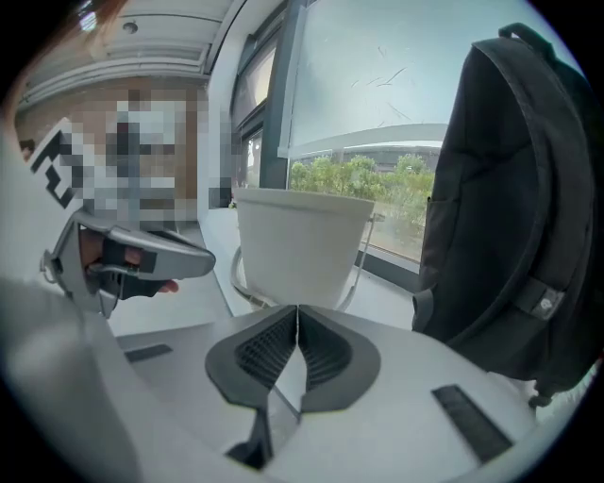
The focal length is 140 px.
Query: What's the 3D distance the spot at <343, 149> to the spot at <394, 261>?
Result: Around 39.5 cm.
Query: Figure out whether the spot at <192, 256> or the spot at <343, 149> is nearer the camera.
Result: The spot at <192, 256>.
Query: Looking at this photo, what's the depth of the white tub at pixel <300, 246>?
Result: Around 13.1 cm.
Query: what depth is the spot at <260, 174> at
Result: Around 65.2 cm.
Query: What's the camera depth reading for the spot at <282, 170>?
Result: Around 66.4 cm.
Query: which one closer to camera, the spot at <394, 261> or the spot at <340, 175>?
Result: The spot at <394, 261>.
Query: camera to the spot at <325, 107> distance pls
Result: Around 43.8 cm.
